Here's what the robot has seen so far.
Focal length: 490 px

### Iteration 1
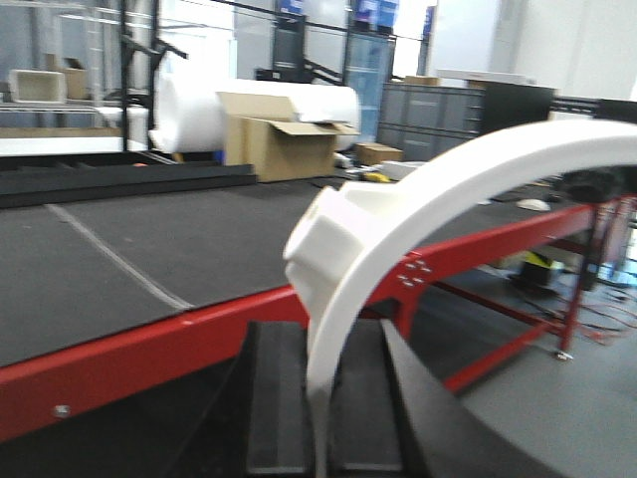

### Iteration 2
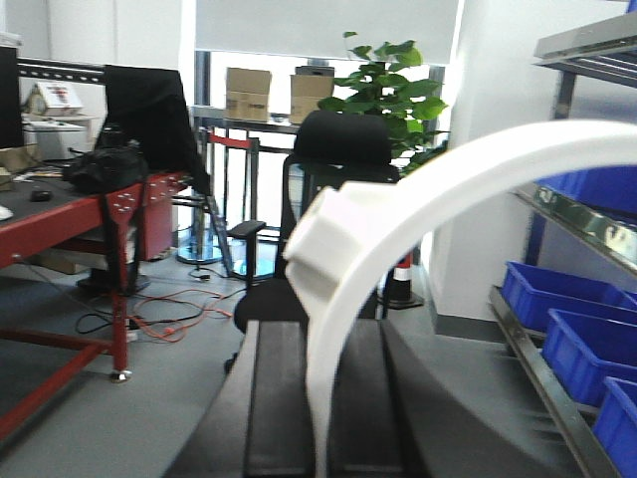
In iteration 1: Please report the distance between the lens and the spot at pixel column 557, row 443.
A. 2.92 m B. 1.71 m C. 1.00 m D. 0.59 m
A

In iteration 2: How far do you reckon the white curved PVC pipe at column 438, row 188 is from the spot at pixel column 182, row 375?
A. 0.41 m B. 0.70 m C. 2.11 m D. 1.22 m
C

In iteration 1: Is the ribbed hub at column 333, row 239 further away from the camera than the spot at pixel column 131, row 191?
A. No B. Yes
A

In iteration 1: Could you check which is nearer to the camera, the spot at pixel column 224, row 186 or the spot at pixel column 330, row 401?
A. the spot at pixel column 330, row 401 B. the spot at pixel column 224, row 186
A

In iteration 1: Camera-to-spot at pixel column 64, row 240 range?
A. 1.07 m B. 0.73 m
A

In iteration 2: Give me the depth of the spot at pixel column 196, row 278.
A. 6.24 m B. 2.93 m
B

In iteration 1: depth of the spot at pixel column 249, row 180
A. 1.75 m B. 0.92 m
A

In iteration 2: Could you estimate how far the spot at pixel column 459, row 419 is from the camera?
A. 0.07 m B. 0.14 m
A

